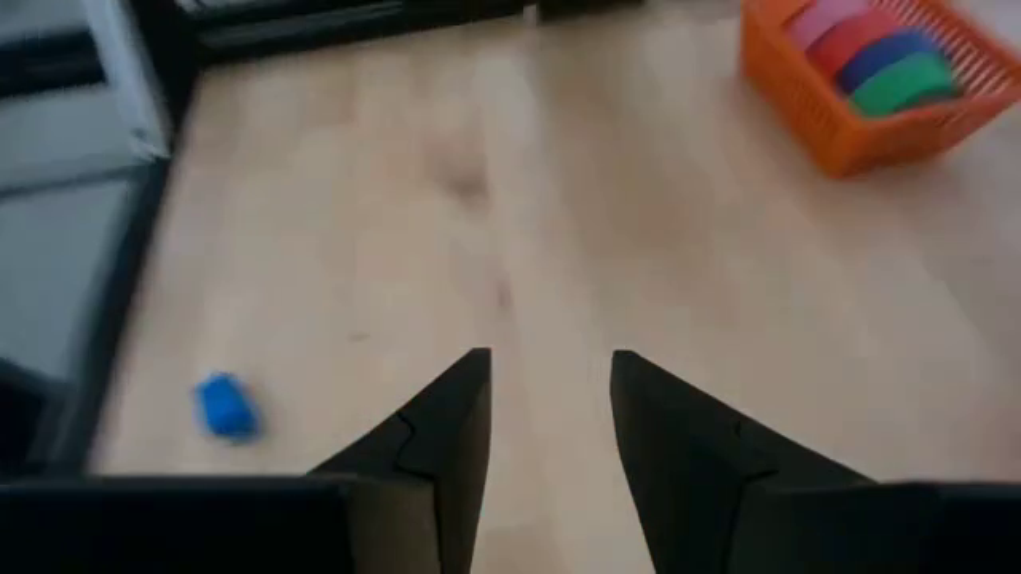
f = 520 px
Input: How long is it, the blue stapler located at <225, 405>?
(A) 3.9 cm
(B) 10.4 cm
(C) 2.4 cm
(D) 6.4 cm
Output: (A)
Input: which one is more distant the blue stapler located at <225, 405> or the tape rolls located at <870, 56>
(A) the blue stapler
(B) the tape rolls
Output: (B)
